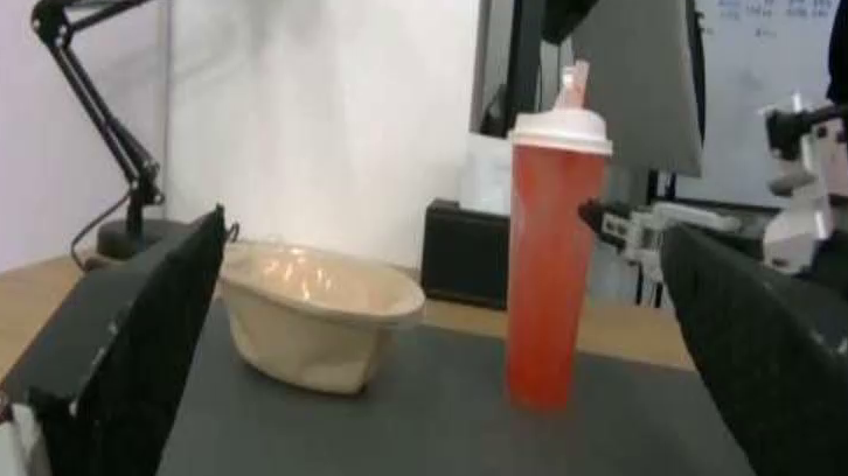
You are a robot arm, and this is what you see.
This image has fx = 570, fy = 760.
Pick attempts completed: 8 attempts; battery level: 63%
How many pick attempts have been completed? 8 attempts
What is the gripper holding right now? Nothing
Quick check: the bowl located at 319,313 wider than 10 inches? no
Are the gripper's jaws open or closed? The gripper is open, with its jaws spread wide apart.
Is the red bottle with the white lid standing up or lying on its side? The red bottle is standing upright.
